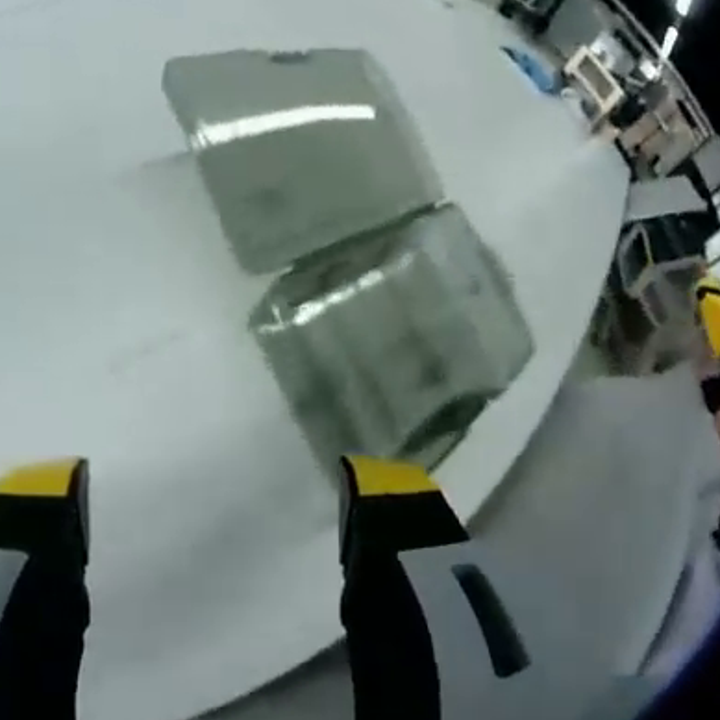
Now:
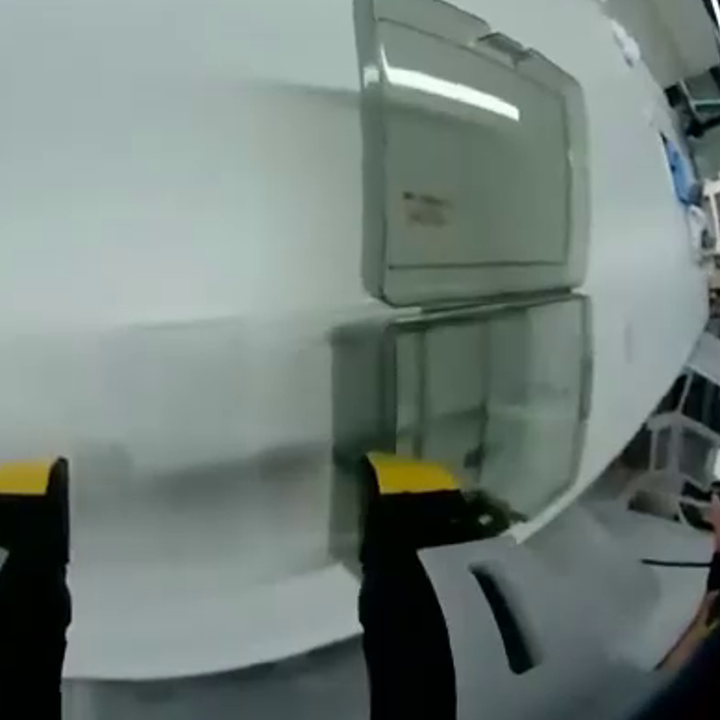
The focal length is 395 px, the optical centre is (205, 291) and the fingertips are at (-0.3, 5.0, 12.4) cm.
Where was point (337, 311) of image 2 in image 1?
[245, 302]
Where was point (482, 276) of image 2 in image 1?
[342, 228]
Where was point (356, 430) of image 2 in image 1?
[304, 385]
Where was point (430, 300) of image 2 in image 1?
[299, 258]
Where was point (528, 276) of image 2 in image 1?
[383, 213]
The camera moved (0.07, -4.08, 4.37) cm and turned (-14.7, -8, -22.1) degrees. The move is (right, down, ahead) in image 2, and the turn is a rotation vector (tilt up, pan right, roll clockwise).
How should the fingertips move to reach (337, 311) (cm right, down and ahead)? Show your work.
Match in image 1: (245, 302)
Lens distortion: small
Without the rotation = (245, 302) rotated by (14.7, 8, 22.1) degrees = (315, 227)
Shift in y = 227 - 311 = -84 px
Pixels from centre = 227 - 291 = -64 px
Depth = (focal length × move down - pixels from centre × move ahead) / shift = (395 × (-4.08) - (-64) × 4.37) / (-84) = (-1611.6 - (-279.68)) / (-84) = -1331.92 / (-84) = 15.9 cm
Right of the camera ≈ 5.5 cm
Down from the camera ≈ 0.8 cm
From the fingertips = (right, down, depth) - fingertips = (5.5, 0.8, 15.9) - (-0.3, 5.0, 12.4) = (5.8, -4.2, 3.5) cm
Would closing now pinch that exact spot? no
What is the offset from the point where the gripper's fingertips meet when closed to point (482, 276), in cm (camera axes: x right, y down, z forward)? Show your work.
Match in image 1: (342, 228)
Lens distortion: large, but it mostly cancels out here
Without the rotation = (342, 228) rotated by (14.7, 8, 22.1) degrees = (454, 189)
Shift in y = 189 - 276 = -87 px
Pixels from centre = 189 - 291 = -102 px
Depth = (focal length × move down - pixels from centre × move ahead) / shift = (395 × (-4.08) - (-102) × 4.37) / (-87) = (-1611.6 - (-445.74)) / (-87) = -1165.86 / (-87) = 13.4 cm
Right of the camera ≈ 11.5 cm
Down from the camera ≈ -0.6 cm
From the fingertips = (right, down, depth) - fingertips = (11.5, -0.6, 13.4) - (-0.3, 5.0, 12.4) = (11.8, -5.6, 1.0) cm
Would closing now pinch that exact spot? no
